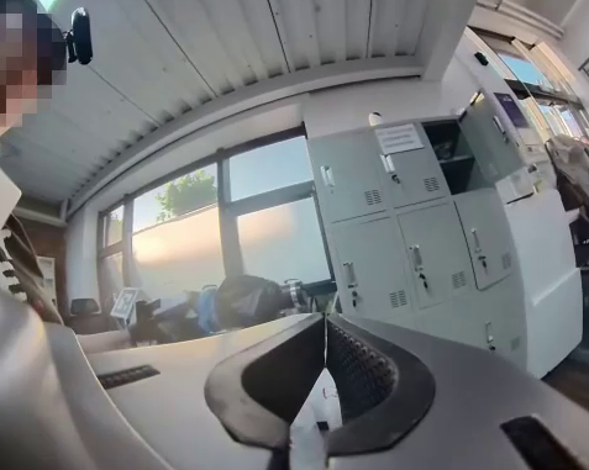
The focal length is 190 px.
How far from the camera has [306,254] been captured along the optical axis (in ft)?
5.142

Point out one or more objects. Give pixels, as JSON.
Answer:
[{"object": "umbrella", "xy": [250, 297]}]

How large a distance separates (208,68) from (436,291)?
2.215m

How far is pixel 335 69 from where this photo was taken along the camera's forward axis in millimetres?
1272

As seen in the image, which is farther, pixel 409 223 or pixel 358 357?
pixel 409 223

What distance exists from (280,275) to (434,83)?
2.350 m

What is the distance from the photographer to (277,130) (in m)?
1.746

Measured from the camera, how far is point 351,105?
4.337ft

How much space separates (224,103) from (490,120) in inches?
79.42

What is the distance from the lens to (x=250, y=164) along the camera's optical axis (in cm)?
182.5

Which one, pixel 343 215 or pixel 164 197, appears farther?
pixel 164 197

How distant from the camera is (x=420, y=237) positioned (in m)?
0.684

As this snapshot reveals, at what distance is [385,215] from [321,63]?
160.3 centimetres

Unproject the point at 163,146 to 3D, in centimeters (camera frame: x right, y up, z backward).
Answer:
(-146.6, 92.0, -177.0)

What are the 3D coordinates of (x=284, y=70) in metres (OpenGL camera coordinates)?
(-0.154, 1.474, -1.354)

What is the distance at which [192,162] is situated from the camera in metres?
2.012

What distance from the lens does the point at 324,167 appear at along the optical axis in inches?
33.05
